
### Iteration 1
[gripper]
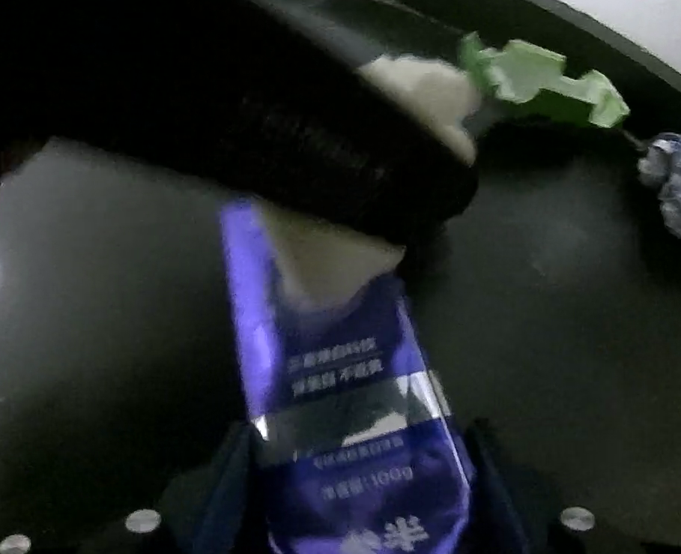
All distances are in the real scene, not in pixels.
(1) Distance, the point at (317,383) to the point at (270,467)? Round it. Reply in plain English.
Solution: Taking depth into account, the point at (317,383) and the point at (270,467) are 1 inch apart.
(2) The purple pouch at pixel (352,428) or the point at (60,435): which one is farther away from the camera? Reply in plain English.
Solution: Out of the purple pouch at pixel (352,428) and the point at (60,435), the one further from the camera is the point at (60,435).
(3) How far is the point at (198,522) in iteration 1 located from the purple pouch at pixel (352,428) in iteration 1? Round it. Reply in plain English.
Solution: The point at (198,522) in iteration 1 and the purple pouch at pixel (352,428) in iteration 1 sit about 2 inches from each other.

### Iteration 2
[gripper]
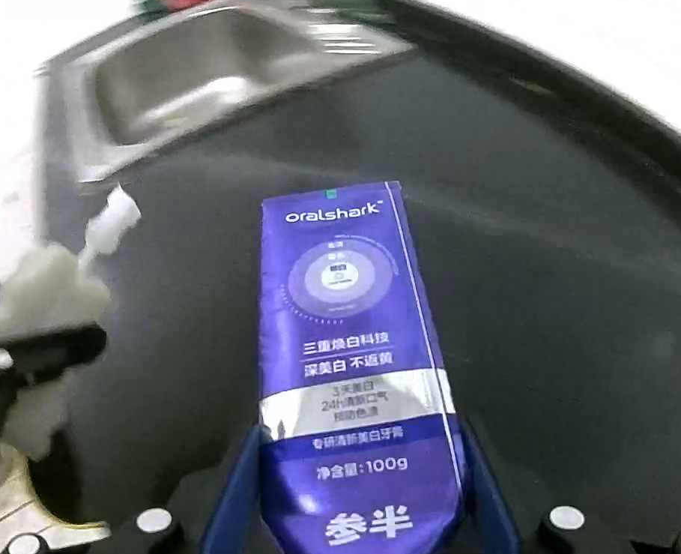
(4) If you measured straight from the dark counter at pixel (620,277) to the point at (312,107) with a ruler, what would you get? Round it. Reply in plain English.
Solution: The vector from the dark counter at pixel (620,277) to the point at (312,107) has a length of 13 inches.
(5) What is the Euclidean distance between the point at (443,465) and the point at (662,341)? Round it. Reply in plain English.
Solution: The vector from the point at (443,465) to the point at (662,341) has a length of 9 inches.
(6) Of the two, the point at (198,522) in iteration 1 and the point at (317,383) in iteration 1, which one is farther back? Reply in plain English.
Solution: Of the point at (198,522) in iteration 1 and the point at (317,383) in iteration 1, the more distant from the viewpoint is the point at (317,383) in iteration 1.
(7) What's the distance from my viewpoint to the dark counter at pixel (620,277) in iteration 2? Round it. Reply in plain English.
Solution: The estimated depth of the dark counter at pixel (620,277) in iteration 2 from the camera is 11 inches.
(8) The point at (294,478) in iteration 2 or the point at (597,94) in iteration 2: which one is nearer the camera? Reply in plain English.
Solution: Depth-wise, of the point at (294,478) in iteration 2 and the point at (597,94) in iteration 2, the nearer is the point at (294,478) in iteration 2.
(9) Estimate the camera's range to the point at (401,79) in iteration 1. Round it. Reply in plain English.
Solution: The point at (401,79) in iteration 1 appears at a camera distance of 5 inches.
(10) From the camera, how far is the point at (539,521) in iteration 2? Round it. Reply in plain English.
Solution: The z-distance from the camera to the point at (539,521) in iteration 2 is 3 inches.
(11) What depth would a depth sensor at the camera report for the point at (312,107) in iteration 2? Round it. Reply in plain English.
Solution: The point at (312,107) in iteration 2 sits 18 inches from the camera.
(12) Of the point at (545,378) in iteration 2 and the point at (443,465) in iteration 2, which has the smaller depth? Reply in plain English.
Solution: Between the point at (443,465) in iteration 2 and the point at (545,378) in iteration 2, the nearer to the camera turns out to be the point at (443,465) in iteration 2.
